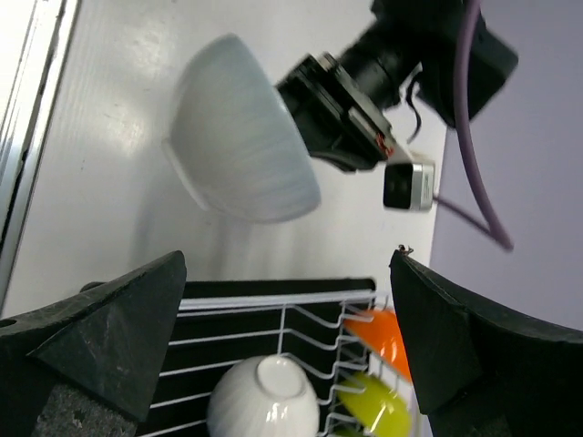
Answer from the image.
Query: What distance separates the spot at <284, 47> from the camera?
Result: 49.9 centimeters.
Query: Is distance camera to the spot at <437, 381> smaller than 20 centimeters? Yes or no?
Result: Yes.
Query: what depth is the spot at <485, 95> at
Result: 27.7 centimeters.
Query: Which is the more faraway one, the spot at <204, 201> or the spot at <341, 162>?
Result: The spot at <341, 162>.
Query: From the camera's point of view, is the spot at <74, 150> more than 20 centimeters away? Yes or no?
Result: Yes.
